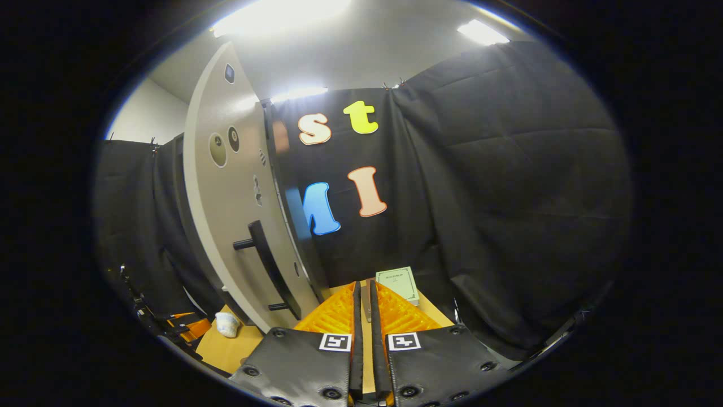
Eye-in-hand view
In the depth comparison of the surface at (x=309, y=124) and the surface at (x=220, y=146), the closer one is the surface at (x=220, y=146).
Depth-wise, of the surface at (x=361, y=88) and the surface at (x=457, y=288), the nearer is the surface at (x=457, y=288).
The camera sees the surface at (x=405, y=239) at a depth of 103.8 centimetres.
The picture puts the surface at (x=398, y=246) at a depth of 106.7 centimetres.
